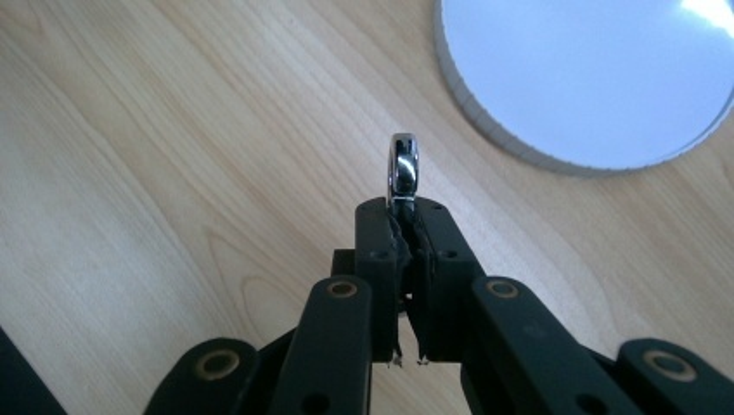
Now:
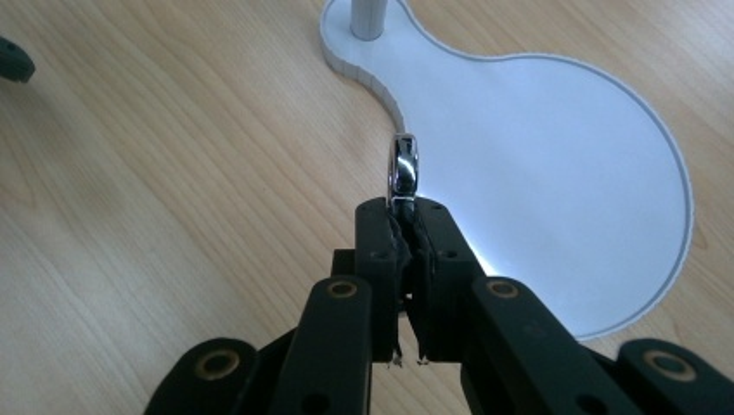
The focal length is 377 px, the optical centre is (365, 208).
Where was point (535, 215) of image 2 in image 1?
[582, 45]
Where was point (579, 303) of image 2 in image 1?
[627, 133]
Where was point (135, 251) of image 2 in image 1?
[153, 80]
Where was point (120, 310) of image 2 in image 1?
[138, 139]
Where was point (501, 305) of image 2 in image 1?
on the gripper
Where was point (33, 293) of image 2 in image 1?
[43, 120]
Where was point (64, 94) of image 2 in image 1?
out of view
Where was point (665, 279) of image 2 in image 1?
[719, 112]
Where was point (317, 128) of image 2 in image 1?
out of view
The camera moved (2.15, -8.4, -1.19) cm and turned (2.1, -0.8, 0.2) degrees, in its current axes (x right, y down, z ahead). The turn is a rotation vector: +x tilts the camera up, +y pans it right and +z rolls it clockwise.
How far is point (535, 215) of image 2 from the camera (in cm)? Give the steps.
In image 1: (582, 45)
Lens distortion: small
Without the rotation = (582, 45) rotated by (-2.1, 0.8, -0.2) degrees = (585, 59)
Shift in y = 59 - 215 = -156 px
Pixels from centre = 59 - 208 = -149 px
Depth = (focal length * move down - pixels from centre * move ahead) / shift = (377 * (-8.4) - (-149) * (-1.19)) / (-156) = (-3166.8 - 177.31) / (-156) = -3344.11 / (-156) = 21.4 cm
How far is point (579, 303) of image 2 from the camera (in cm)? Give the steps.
In image 1: (627, 133)
Lens distortion: small
Without the rotation = (627, 133) rotated by (-2.1, 0.8, -0.2) degrees = (633, 146)
Shift in y = 146 - 303 = -157 px
Pixels from centre = 146 - 208 = -62 px
Depth = (focal length * move down - pixels from centre * move ahead) / shift = (377 * (-8.4) - (-62) * (-1.19)) / (-157) = (-3166.8 - 73.78) / (-157) = -3240.58 / (-157) = 20.6 cm
